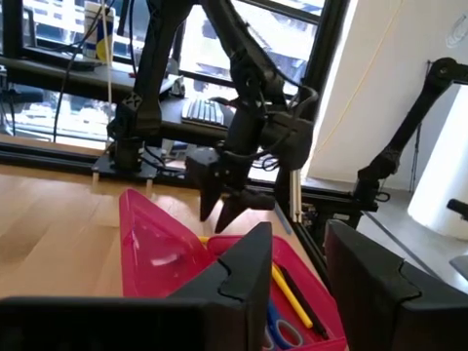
Question: Vertically, in the gripper's view, how far is the yellow pencil @ x=280, y=281 from the jaws' center line? (Unit: mm)
Answer: 246 mm down

Question: How much more must the gripper move forward for its fingers to be level with the yellow pencil @ x=280, y=281? (Unit: mm)
Answer: 291 mm

